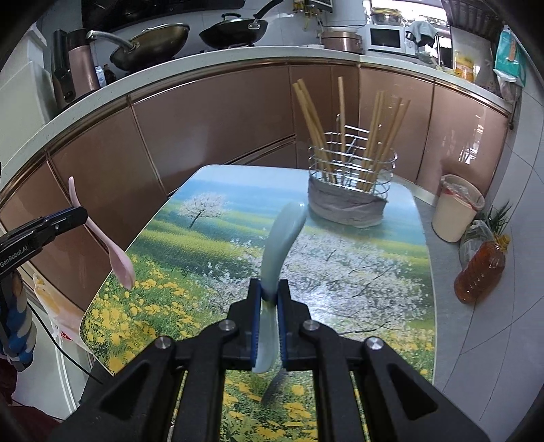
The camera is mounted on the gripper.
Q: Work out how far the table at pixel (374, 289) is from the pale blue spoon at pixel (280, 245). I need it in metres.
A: Roughly 0.244 metres.
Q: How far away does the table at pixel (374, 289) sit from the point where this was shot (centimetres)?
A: It's roughly 26.8 centimetres from the lens.
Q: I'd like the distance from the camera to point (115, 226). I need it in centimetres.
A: It's 49.4 centimetres away.
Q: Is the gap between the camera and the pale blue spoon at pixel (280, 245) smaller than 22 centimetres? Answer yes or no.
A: Yes
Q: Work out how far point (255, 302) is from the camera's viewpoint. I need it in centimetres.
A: I'd say 9.7 centimetres.
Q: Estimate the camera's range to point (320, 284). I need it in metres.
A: Estimated at 0.291 metres.
